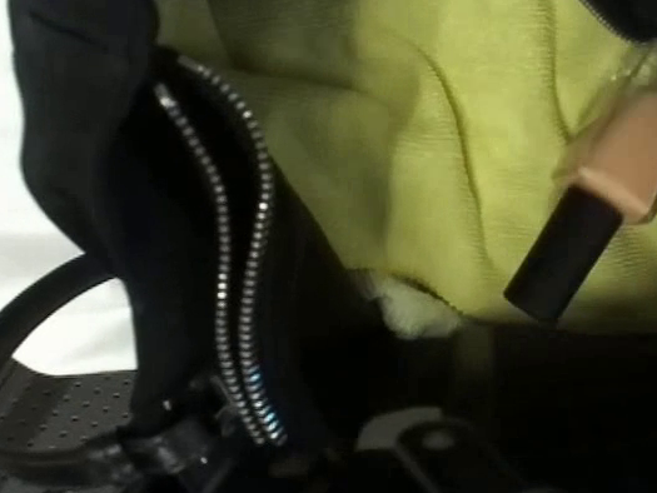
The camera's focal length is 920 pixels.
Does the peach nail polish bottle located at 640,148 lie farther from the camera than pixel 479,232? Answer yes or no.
No.
